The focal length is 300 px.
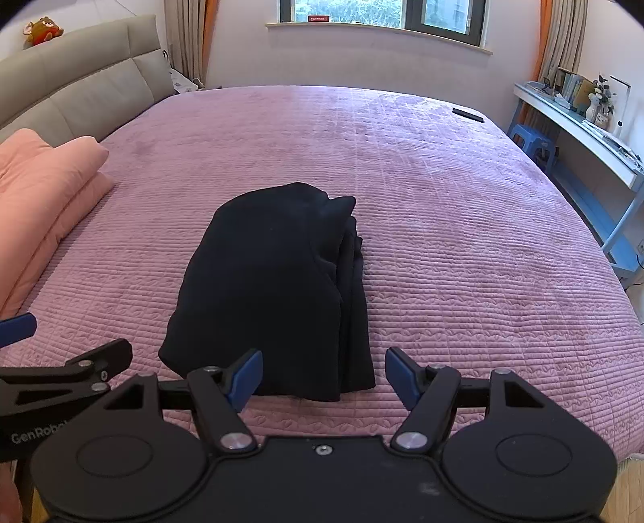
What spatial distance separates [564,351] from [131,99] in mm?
1813

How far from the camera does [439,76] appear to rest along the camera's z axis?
1682mm

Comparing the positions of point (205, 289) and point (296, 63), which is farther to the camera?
point (296, 63)

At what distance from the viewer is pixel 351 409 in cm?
29.7

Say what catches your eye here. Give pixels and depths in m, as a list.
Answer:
- blue stool [535, 147]: 1.503 m

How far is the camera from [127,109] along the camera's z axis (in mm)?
1050

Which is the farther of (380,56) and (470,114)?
(380,56)

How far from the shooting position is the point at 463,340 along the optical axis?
1.180ft

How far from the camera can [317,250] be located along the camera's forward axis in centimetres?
33.0

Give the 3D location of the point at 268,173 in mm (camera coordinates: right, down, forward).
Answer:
(-127, -240, 634)

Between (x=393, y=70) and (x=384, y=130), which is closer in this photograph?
(x=384, y=130)

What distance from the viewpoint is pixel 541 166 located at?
160.1cm

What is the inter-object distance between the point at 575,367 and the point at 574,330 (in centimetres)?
7.6

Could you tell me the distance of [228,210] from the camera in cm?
39.1

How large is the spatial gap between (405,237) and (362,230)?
0.07 m

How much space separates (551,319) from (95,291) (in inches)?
29.06

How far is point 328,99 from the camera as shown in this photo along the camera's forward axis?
3.703 ft

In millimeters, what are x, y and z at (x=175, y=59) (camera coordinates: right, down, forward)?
(-1085, -1603, 1526)
